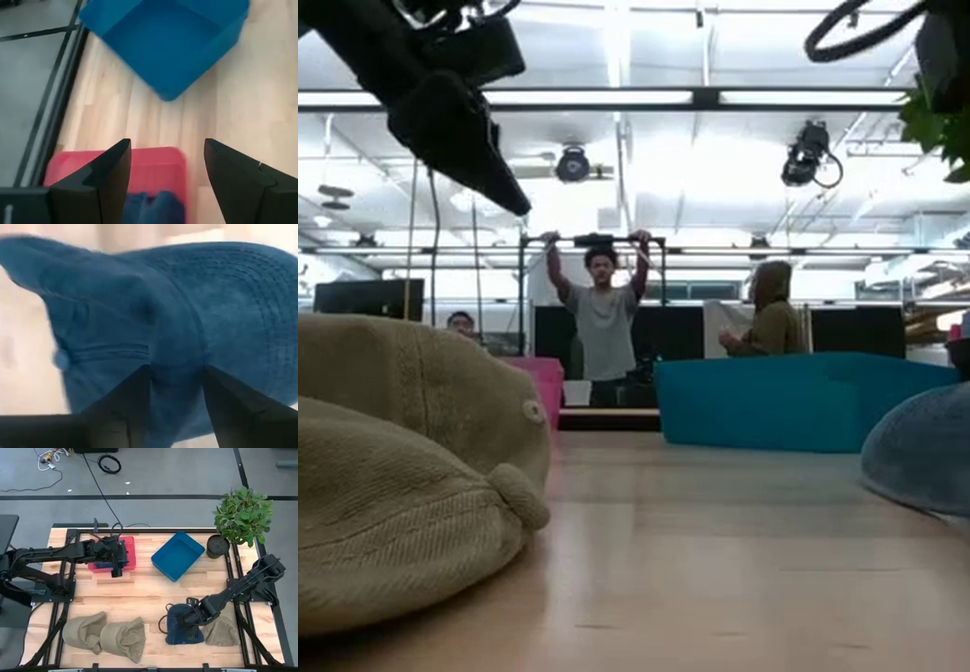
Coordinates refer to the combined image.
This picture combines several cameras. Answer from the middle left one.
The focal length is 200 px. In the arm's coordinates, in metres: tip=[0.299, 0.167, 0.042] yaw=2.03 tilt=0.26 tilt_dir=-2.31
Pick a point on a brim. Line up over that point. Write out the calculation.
Brim: pixel (274, 299)
Where the gripper would land: (179, 372)
Gap right in the image ≈ 0.054 m
Gap up in the image ≈ 0.040 m
Image right, in the arm's axes = (cos(yaw), sin(yaw)) = (cos(2.03), sin(2.03)) = (-0.443, 0.896)
Image up, in the arm's axes = (-sin(yaw), cos(yaw)) = (-0.896, -0.443)
Move = gap right · image right + gap up · image up = 0.054 · (-0.443, 0.896) + 0.040 · (-0.896, -0.443) = (-0.060, 0.031) m
Target = tip + move = (0.299, 0.167) + (-0.060, 0.031) = (0.239, 0.198) m
Distance to move = √((-0.060)² + 0.031²) = 0.068 m
Lined up before moving (within 0.02 m)? 0.068 ≥ 0.02, so no
